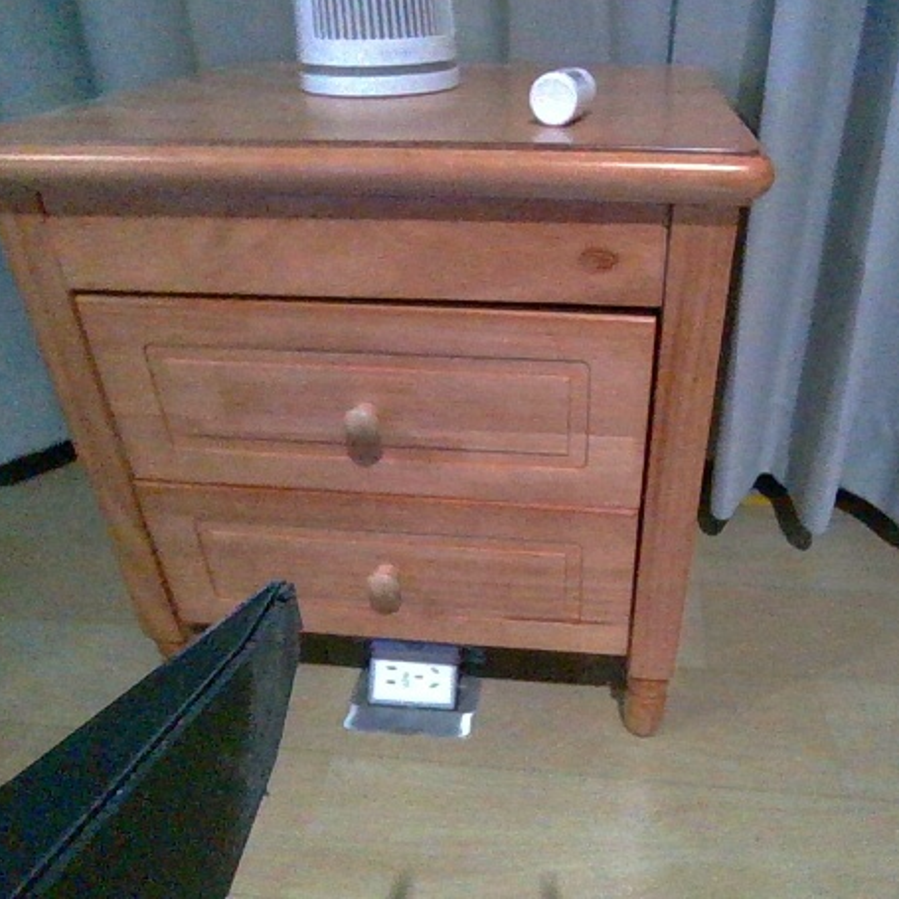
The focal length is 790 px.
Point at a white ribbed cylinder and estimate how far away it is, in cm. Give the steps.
Pixel: (376, 22)
Opposite edges: (295, 23), (453, 23)
Span in the image = 453 - 295 = 158 px
Physical span: about 11.8 cm
Distance = focal length * physical span / span in the image = 790 * 11.8 / 158 = 59.0 cm
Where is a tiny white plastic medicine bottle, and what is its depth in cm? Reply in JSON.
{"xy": [560, 95], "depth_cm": 46.1}
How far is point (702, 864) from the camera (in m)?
0.599
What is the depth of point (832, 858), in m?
0.603
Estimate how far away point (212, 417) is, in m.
0.544
